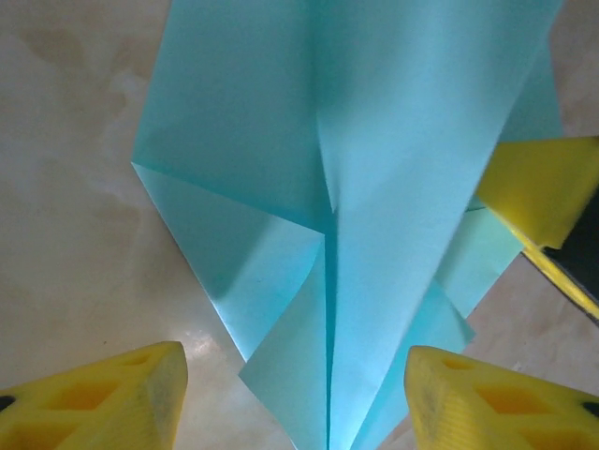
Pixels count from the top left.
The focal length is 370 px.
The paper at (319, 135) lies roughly 2.4 in from the fingertips.
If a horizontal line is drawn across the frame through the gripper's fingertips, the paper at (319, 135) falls above it.
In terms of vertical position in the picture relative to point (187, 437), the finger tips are further up.
